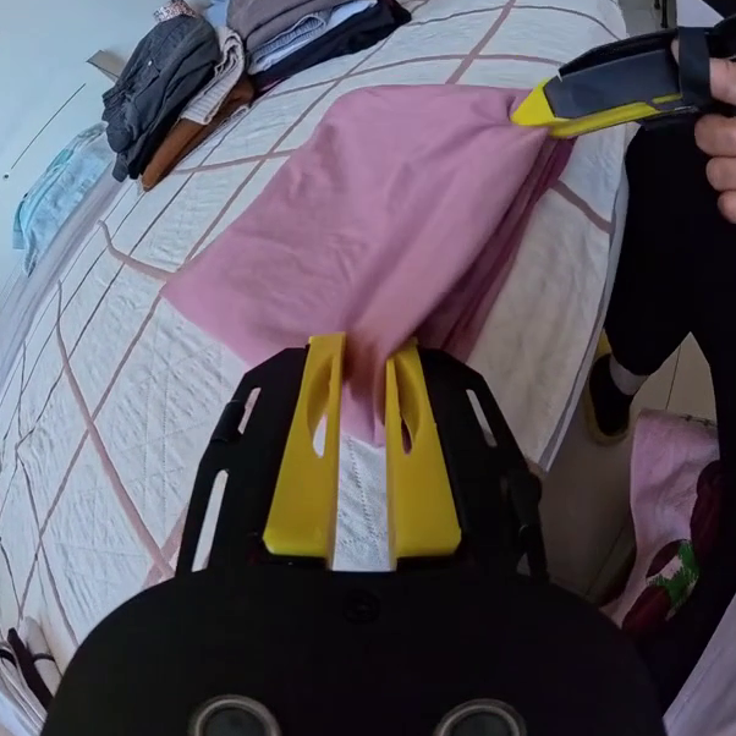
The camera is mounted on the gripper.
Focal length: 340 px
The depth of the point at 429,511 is 7.0 cm.
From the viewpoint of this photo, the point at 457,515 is 7.0 cm away.
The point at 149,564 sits 20.8 cm from the camera.
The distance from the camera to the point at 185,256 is 35.5 cm.
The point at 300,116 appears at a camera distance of 39.4 cm.
